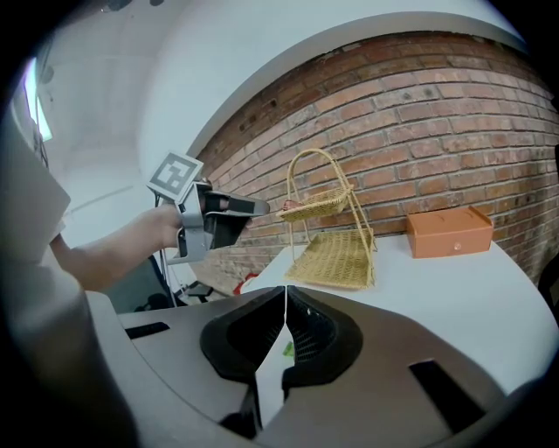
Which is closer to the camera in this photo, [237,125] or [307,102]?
[307,102]

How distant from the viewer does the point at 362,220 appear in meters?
0.446

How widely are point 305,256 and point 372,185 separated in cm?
33.0

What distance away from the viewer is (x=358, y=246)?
402mm

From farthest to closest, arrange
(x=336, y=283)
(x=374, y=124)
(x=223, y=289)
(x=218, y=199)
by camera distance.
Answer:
1. (x=223, y=289)
2. (x=374, y=124)
3. (x=336, y=283)
4. (x=218, y=199)

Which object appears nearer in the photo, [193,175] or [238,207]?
[193,175]

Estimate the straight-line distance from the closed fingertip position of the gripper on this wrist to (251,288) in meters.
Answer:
0.382

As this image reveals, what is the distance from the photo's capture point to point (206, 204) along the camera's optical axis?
0.575 ft

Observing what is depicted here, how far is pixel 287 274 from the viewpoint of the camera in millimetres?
358

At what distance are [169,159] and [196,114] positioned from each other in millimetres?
588

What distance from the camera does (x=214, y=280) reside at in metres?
1.536

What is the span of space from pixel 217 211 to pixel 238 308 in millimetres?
153

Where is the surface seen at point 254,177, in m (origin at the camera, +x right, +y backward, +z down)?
(-0.150, -0.610, -0.220)

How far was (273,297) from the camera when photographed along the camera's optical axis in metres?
0.091

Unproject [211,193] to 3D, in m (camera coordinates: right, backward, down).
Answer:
(-0.106, -0.173, -0.041)

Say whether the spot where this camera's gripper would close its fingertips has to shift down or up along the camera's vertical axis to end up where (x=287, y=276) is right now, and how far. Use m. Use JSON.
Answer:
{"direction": "down", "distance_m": 0.095}

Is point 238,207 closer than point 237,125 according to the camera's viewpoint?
Yes

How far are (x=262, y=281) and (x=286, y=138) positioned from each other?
1.798 feet

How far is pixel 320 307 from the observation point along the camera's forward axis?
2.79 inches

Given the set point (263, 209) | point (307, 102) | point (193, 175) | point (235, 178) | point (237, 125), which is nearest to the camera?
point (193, 175)

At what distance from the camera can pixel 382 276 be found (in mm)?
279

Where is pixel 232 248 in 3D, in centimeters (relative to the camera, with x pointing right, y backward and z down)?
(-40.0, -94.9, 19.2)

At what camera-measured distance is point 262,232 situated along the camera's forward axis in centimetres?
72.1

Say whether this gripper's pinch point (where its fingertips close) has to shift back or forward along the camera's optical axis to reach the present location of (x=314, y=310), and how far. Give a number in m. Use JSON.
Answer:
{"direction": "back", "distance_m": 0.037}

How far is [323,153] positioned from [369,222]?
311 mm

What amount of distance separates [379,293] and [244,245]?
0.788 m

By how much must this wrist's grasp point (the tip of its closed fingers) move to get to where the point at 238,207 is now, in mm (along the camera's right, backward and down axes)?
(-65, -88, -76)
